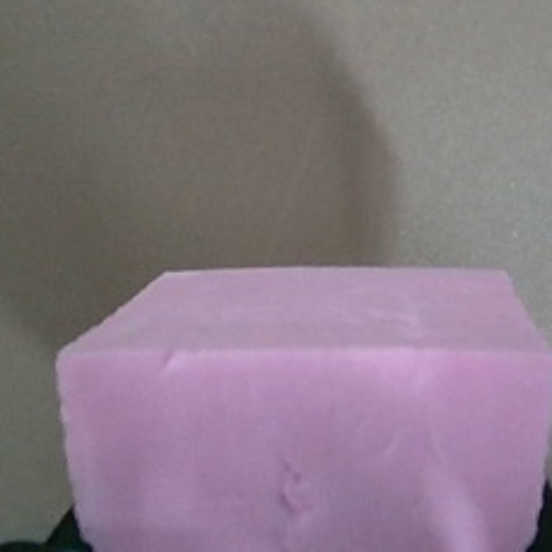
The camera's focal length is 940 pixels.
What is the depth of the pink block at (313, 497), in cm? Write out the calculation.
Actual size ≈ 6.0 cm
Edges: (75, 497), (538, 497)
Size in pixels = 538 - 75 = 463 px
Distance = focal length · actual size / size in pixels = 940 · 6.0 / 463 = 12.2 cm
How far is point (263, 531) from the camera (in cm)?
12.2
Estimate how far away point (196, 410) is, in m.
0.118
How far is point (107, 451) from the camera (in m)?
0.118
